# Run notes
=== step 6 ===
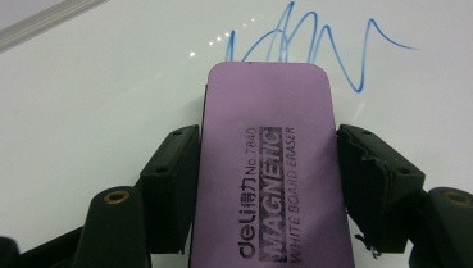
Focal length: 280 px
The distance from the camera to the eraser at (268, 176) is 8.5 centimeters.
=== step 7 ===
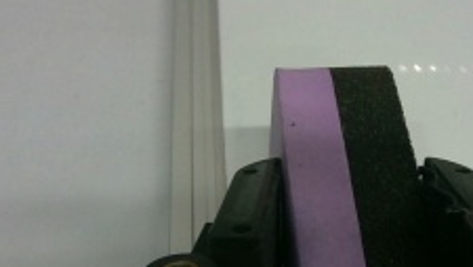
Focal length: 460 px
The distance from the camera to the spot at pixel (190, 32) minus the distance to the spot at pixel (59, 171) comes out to 2.9 centimeters.
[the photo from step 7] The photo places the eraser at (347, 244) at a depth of 8.3 centimeters.
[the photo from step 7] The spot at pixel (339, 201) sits 8.9 centimeters from the camera.
